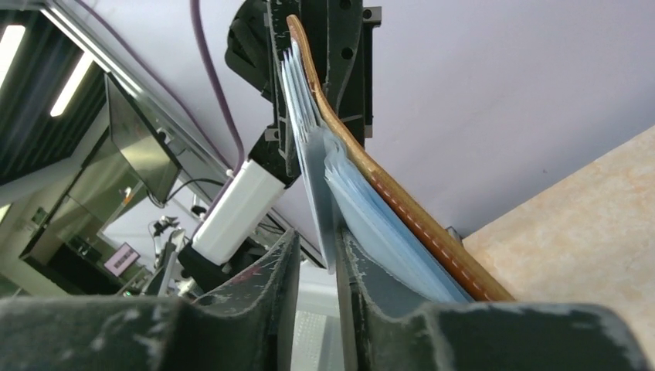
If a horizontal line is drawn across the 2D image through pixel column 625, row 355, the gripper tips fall above it.
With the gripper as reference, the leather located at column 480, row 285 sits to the right.
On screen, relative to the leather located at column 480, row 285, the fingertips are higher.
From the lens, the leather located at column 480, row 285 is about 9.8cm away.
